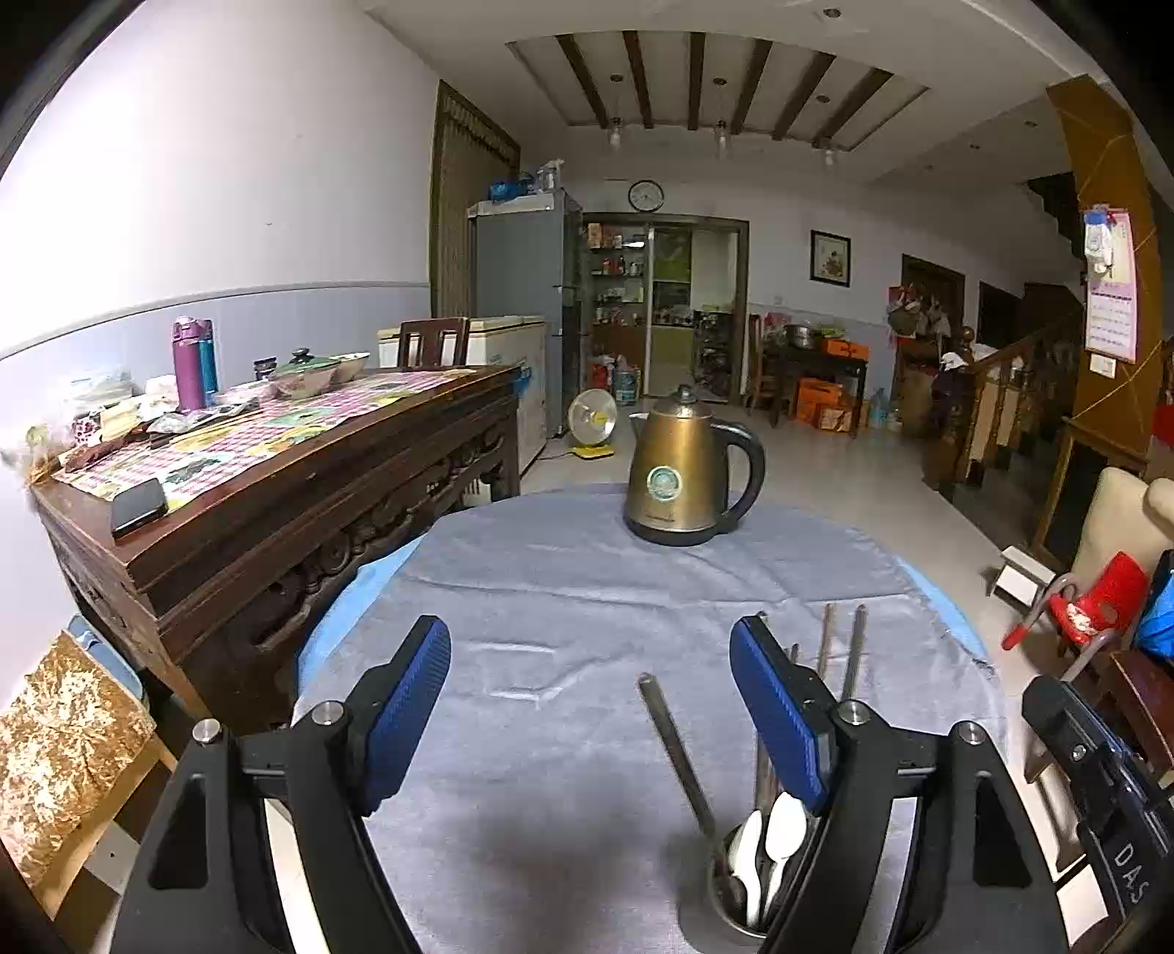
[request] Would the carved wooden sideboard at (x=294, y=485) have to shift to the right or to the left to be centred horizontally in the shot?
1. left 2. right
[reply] 2. right
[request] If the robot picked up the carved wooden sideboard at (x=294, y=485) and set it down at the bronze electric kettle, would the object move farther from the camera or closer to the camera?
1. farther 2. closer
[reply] 1. farther
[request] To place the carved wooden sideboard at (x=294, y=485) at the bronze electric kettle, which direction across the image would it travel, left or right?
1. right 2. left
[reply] 1. right
